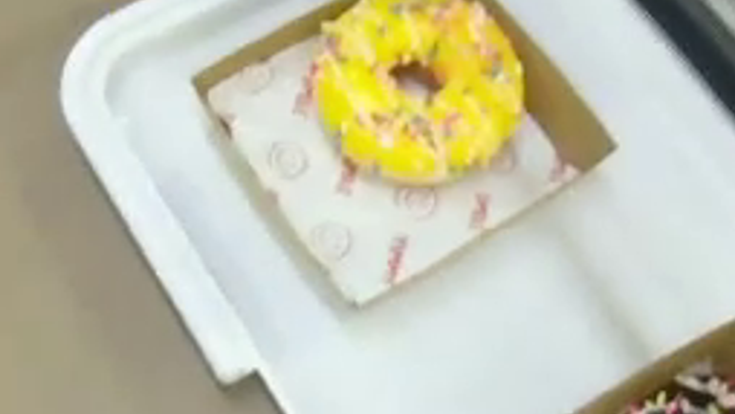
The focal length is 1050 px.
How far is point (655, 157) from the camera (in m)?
0.475
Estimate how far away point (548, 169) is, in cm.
46.3
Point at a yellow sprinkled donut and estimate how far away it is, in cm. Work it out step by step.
Location: (432, 131)
Edge pixels: (316, 85), (522, 85)
Apparent size = 522 - 316 = 206 px
Real size: about 9.1 cm
Distance from the camera = focal length * real size / apparent size = 1050 * 9.1 / 206 = 46.4 cm
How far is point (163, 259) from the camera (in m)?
0.426
